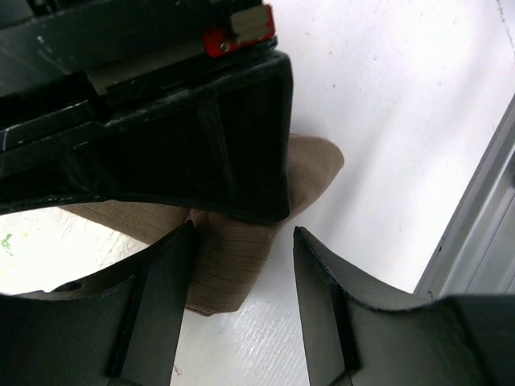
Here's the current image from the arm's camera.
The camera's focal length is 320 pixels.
**Question:** What is the current distance between the fingertips and the brown sock @ column 235, row 247? Give it in millimetres. Leave out the unit.
**Answer:** 12

